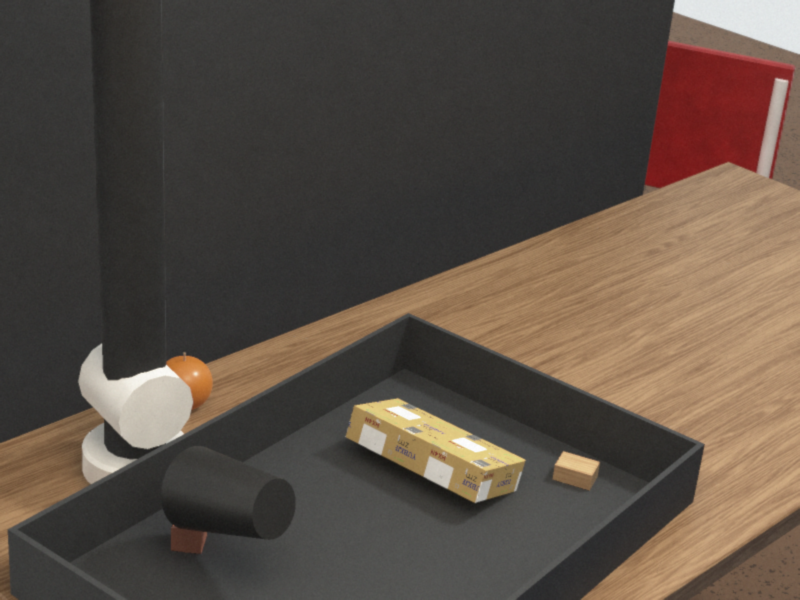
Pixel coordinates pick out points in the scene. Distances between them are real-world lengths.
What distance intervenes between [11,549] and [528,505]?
1.770ft

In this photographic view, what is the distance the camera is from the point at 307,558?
1.546 meters

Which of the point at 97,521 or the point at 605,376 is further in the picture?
the point at 605,376

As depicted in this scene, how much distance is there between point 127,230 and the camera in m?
1.492

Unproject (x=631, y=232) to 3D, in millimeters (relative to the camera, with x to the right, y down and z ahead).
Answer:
(340, -99, 2295)

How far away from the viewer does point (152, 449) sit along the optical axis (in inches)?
63.87

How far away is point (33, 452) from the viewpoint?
167.6 centimetres

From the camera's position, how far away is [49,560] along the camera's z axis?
1405mm

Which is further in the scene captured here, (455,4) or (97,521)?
(455,4)

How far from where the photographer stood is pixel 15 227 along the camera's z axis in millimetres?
1794

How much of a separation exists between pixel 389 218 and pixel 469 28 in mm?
295

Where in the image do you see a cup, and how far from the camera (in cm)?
(225, 496), 144.4 cm

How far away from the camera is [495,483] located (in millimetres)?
1629

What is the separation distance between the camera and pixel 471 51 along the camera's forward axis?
2.251m

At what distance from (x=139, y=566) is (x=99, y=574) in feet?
0.129

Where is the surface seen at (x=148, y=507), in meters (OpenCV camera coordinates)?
(-0.255, 0.210, 1.580)

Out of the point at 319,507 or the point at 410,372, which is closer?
the point at 319,507

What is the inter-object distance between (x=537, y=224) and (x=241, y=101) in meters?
0.721
